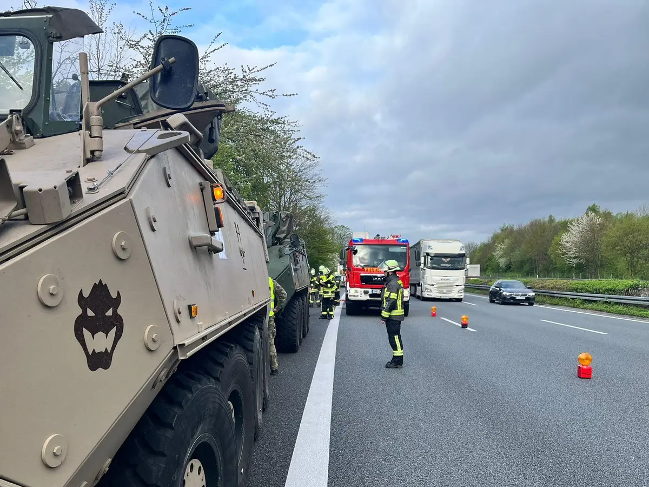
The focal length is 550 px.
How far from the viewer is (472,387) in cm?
772

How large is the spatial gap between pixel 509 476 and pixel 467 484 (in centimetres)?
41

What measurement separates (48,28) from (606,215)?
64.3m

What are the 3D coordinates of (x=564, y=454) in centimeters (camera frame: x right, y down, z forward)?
(213, 188, 506)

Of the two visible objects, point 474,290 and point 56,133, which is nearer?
point 56,133

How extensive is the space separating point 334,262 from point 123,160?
5913cm

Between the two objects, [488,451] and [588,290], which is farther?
[588,290]

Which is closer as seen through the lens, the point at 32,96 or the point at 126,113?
the point at 32,96

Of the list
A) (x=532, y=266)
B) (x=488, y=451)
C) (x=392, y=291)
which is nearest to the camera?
(x=488, y=451)

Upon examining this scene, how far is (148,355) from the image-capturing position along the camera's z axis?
2028mm

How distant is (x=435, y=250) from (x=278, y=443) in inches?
1073

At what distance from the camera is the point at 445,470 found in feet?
15.2

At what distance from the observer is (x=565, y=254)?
59.9 meters

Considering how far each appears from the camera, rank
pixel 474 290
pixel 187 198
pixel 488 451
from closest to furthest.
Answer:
pixel 187 198
pixel 488 451
pixel 474 290

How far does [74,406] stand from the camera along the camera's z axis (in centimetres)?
166

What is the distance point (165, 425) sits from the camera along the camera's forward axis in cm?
219

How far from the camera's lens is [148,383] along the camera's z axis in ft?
6.54

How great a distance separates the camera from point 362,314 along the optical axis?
816 inches

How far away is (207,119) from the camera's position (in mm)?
3828

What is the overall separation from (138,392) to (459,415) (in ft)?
16.5

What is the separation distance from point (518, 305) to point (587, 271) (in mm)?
30614

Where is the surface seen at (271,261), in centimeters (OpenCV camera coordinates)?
(-105, 36, 1076)

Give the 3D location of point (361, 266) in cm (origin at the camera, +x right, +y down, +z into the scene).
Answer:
(138, 87, 2088)
